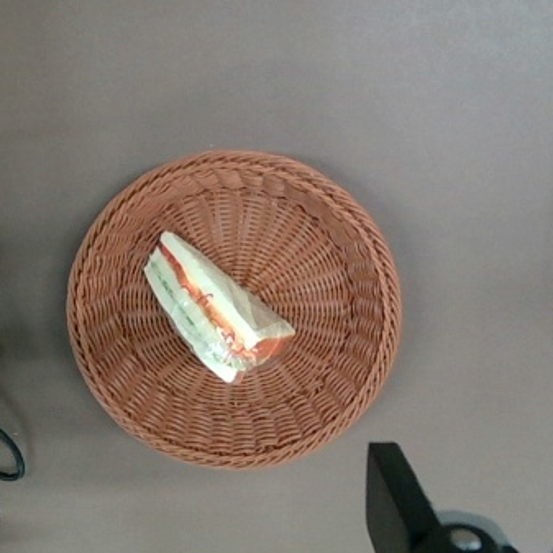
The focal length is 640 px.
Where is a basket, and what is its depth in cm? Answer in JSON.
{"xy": [324, 381], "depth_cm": 60.3}
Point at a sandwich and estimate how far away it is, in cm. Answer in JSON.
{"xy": [212, 307], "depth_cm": 51.2}
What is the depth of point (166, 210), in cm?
57.5
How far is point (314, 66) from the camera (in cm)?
56.6
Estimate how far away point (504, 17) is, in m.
0.558
